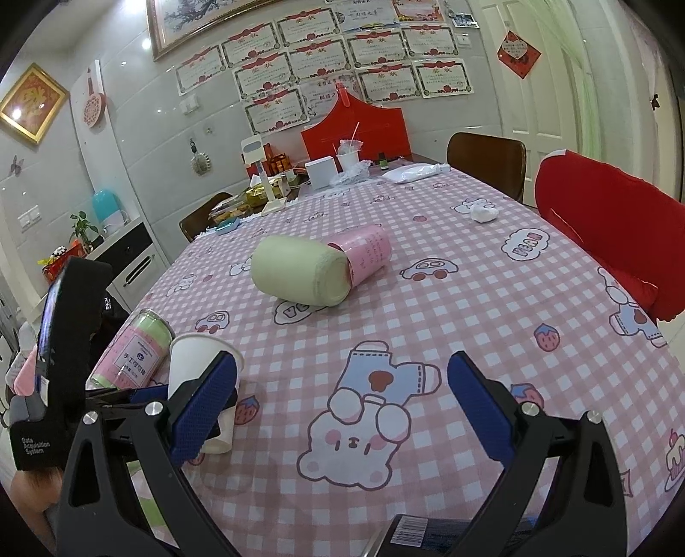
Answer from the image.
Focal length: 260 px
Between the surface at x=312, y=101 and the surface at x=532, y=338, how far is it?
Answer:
About 47.4 inches.
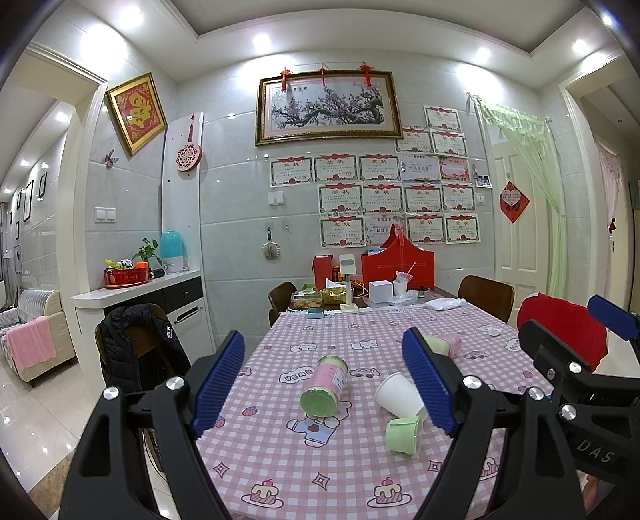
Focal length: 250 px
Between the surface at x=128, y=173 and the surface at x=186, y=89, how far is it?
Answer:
About 37.0 inches.
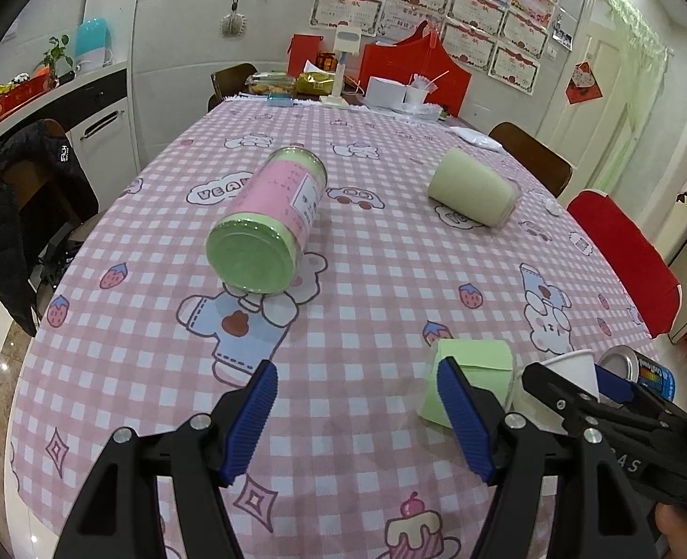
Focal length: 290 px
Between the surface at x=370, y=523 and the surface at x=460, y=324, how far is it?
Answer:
About 6.6 inches.
